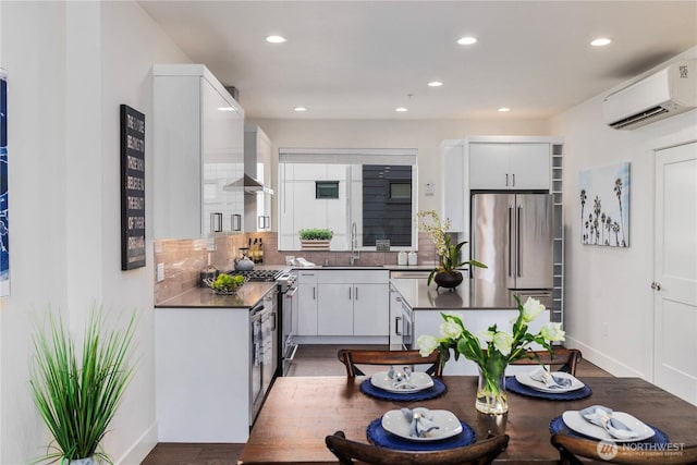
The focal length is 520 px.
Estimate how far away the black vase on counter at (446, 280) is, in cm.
399.4
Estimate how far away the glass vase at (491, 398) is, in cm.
176.5
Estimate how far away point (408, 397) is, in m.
1.957
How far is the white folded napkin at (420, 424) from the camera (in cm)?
157.2
